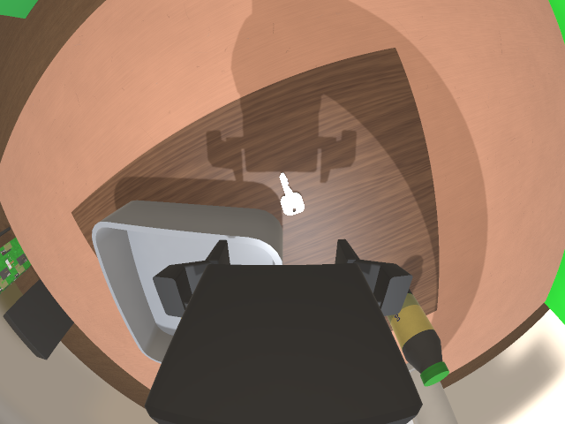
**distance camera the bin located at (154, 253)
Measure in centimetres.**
24.4

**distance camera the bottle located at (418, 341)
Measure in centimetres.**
18.3

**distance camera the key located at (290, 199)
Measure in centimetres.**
21.8

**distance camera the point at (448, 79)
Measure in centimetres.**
16.9

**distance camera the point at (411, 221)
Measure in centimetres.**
22.9

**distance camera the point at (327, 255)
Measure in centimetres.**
24.5

